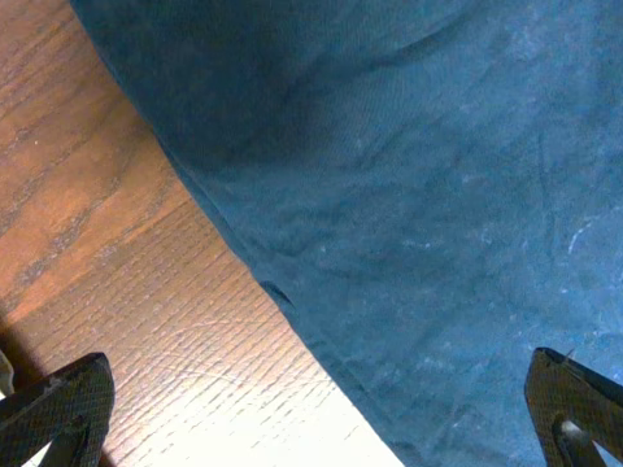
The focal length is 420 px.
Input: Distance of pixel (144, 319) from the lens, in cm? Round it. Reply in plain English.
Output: The camera is 20 centimetres from pixel (144, 319).
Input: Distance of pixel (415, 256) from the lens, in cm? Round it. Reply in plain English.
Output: The camera is 21 centimetres from pixel (415, 256).
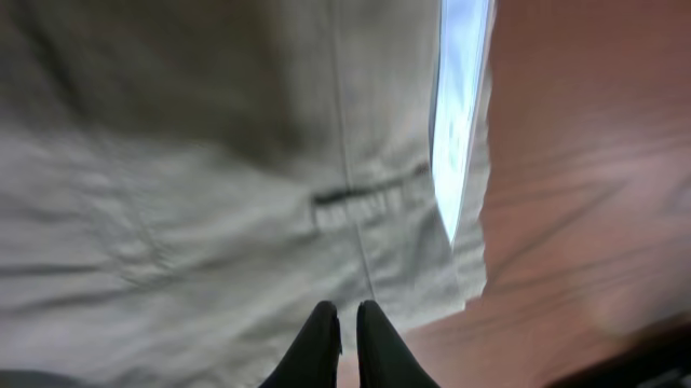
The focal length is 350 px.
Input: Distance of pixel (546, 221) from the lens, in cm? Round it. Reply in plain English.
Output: The camera is 20 centimetres from pixel (546, 221).
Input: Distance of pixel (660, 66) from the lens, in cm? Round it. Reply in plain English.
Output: The camera is 18 centimetres from pixel (660, 66).
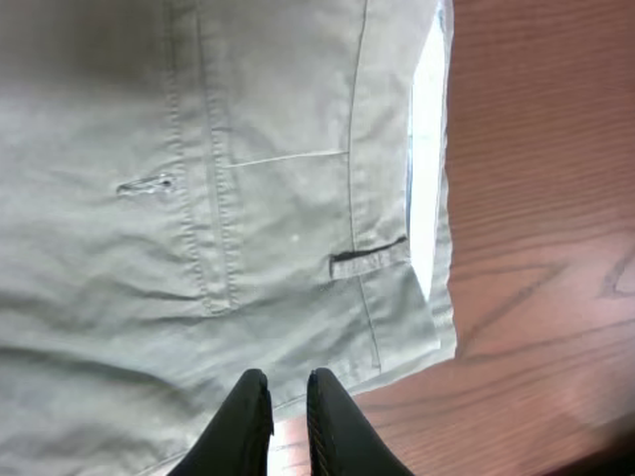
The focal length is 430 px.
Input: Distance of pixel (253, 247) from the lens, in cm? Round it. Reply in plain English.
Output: The camera is 23 centimetres from pixel (253, 247).
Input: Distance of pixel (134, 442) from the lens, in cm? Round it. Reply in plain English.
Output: The camera is 23 centimetres from pixel (134, 442).
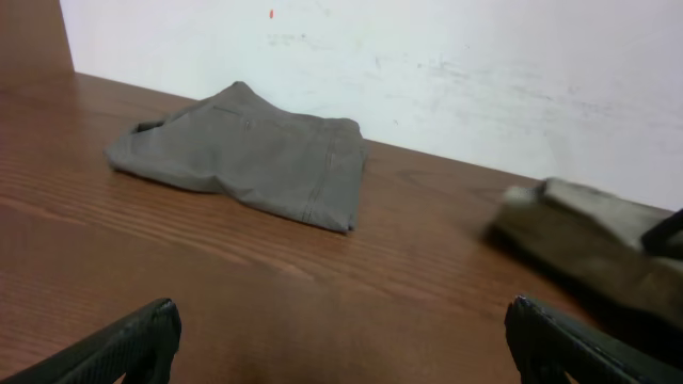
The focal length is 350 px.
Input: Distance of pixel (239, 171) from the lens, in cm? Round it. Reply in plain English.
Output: The camera is 40 centimetres from pixel (239, 171).
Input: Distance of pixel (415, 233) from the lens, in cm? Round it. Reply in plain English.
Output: The camera is 41 centimetres from pixel (415, 233).
